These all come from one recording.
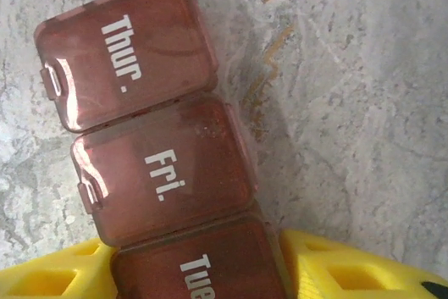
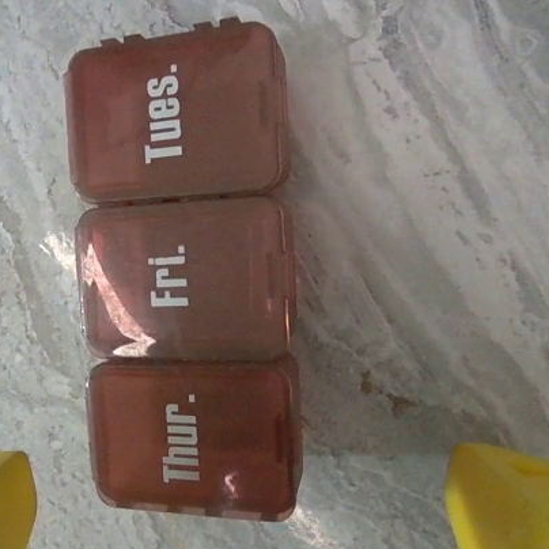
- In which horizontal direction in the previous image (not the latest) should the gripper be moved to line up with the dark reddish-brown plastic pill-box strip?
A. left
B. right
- A.
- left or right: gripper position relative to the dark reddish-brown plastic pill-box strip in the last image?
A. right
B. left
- A.
